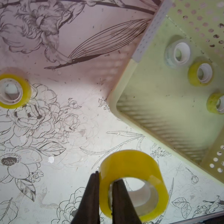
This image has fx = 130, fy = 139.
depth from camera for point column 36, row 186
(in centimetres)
22.2 cm

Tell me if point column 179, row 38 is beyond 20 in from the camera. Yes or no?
no

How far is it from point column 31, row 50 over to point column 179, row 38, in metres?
0.264 m

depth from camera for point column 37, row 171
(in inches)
8.6 in

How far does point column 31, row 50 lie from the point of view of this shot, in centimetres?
19.2 cm

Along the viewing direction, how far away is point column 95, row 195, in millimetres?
68 mm

